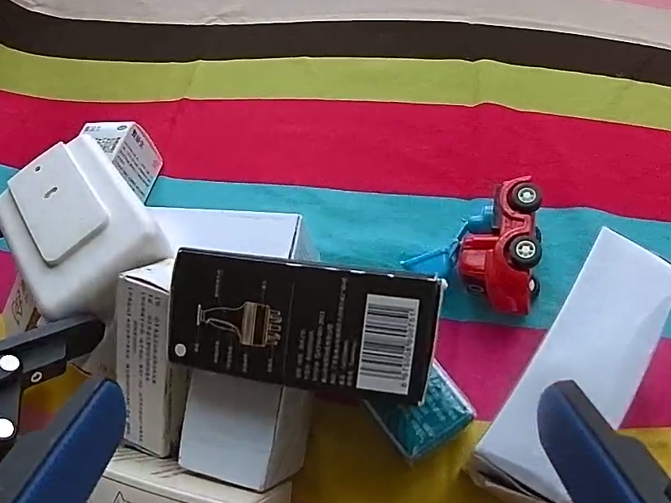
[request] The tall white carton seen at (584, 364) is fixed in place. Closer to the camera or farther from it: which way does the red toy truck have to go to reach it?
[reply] closer
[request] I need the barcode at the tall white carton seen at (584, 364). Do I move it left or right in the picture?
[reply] right
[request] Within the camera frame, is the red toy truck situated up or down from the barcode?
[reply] up
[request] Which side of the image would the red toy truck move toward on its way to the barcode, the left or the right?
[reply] left
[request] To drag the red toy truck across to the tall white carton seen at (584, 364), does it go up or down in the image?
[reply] down
